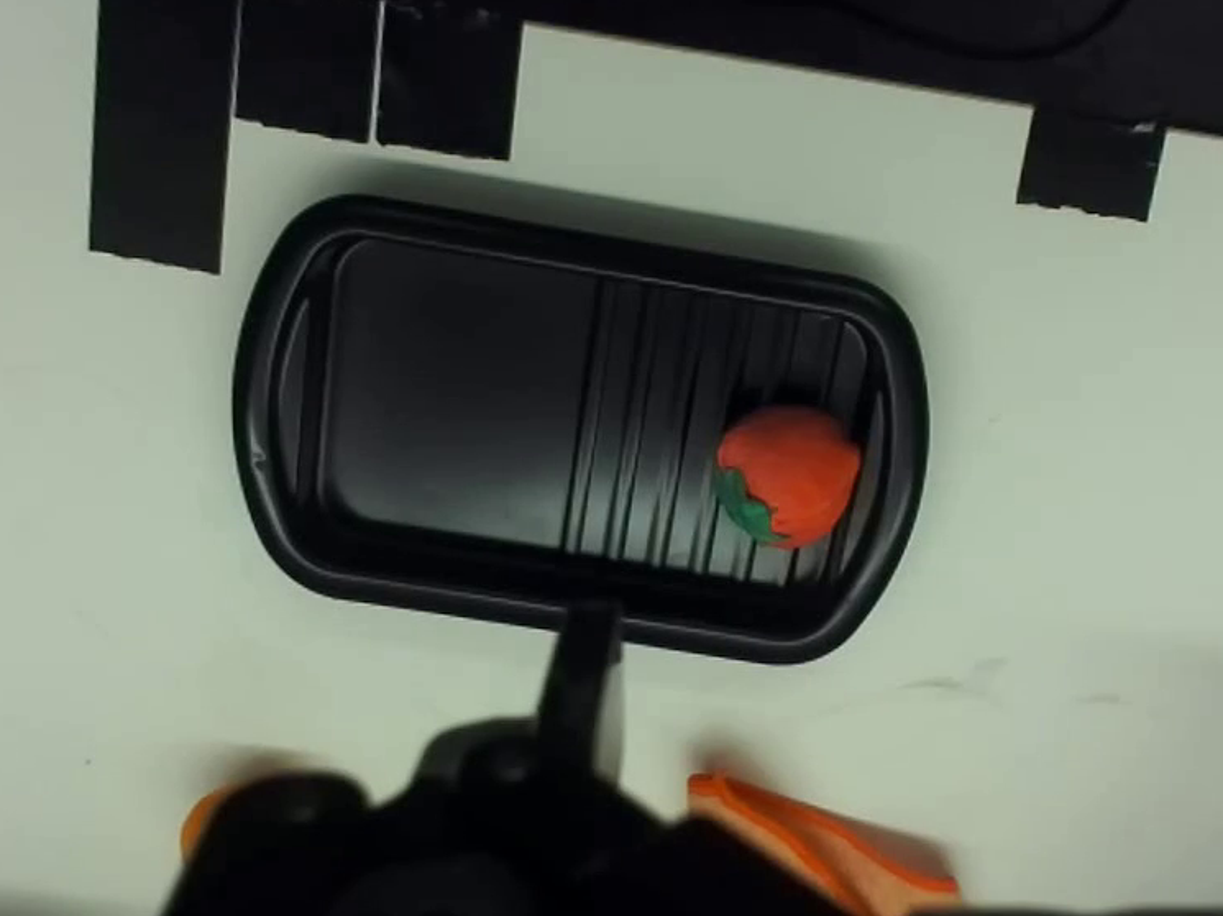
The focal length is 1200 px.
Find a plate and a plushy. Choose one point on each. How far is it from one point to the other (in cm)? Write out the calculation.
Plate: pixel (452, 393), depth: about 47.4 cm
Plushy: pixel (790, 470), depth: about 42.6 cm
Offset in the image plane: about 13.3 cm
Depth offset = 47.4 - 42.6 = 4.8 cm
Distance = sqrt(offset in the image plane^2 + depth offset^2) = sqrt(13.3^2 + 4.8^2) = 14.1 cm
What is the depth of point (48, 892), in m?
0.546
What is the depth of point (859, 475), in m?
0.451
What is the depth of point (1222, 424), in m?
0.471
